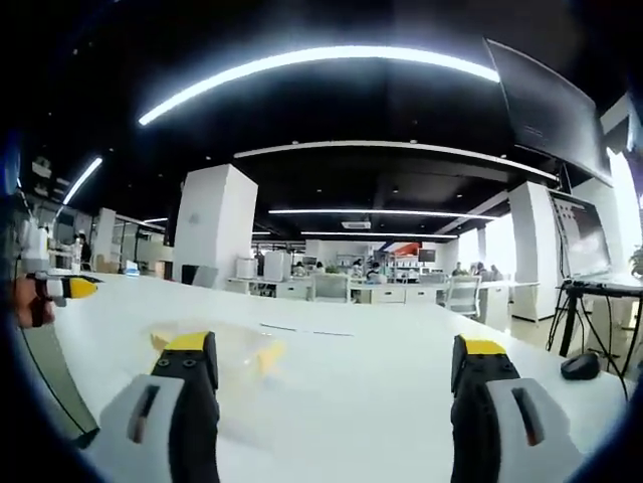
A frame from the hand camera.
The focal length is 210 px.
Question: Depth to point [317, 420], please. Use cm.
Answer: 19.0 cm

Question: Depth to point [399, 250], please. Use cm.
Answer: 548.1 cm

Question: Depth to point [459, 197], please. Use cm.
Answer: 424.8 cm

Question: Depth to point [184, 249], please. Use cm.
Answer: 297.4 cm

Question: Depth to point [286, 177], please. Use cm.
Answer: 400.9 cm

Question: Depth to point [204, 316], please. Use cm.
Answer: 59.9 cm

